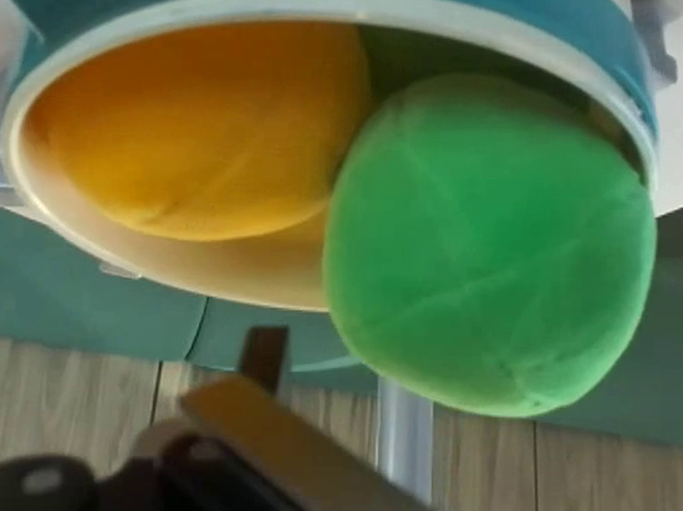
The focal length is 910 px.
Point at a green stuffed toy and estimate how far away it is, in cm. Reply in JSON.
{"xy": [492, 216], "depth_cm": 14.4}
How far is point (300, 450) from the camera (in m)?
0.103
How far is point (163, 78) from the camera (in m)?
0.150
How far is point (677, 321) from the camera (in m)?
2.327
